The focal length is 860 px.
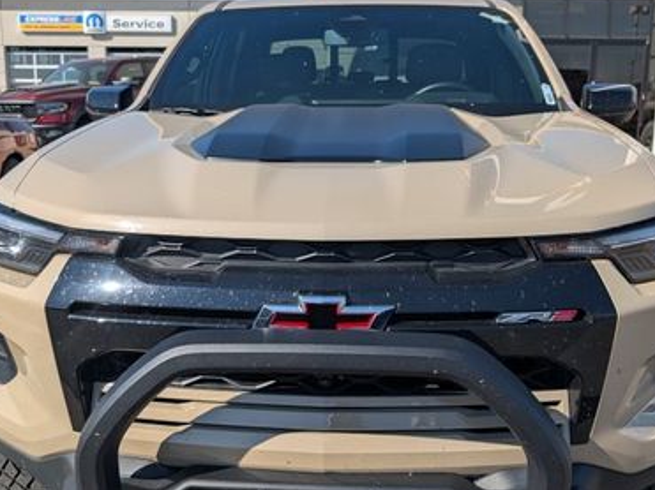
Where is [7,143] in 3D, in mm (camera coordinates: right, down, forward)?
(-3162, -1004, 8559)

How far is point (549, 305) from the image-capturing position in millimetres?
1902

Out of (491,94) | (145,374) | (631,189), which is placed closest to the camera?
(145,374)

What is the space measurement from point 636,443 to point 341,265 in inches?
31.9

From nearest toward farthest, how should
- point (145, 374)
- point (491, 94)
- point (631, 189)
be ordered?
1. point (145, 374)
2. point (631, 189)
3. point (491, 94)

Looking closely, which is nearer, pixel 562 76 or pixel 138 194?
pixel 138 194

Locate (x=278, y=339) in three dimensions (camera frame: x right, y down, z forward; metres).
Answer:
(-0.10, 0.20, 1.82)

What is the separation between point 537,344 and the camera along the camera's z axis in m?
1.90

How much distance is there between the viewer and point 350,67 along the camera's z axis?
3.64 metres

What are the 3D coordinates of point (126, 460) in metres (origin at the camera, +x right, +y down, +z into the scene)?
(-0.48, 0.51, 2.03)

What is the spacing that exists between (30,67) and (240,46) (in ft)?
110

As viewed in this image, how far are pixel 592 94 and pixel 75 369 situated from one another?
2460mm

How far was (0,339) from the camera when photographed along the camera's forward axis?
2.16 metres

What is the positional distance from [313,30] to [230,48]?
369mm

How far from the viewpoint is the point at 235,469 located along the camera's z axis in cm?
196

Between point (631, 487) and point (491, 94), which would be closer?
point (631, 487)

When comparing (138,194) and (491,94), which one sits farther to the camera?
(491,94)

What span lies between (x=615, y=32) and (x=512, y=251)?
63.1 feet

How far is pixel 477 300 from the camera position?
1895 millimetres

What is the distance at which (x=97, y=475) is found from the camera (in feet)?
6.32

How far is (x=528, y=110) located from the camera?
3217 millimetres

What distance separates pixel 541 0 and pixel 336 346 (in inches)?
763

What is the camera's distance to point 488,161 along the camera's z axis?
2.28m
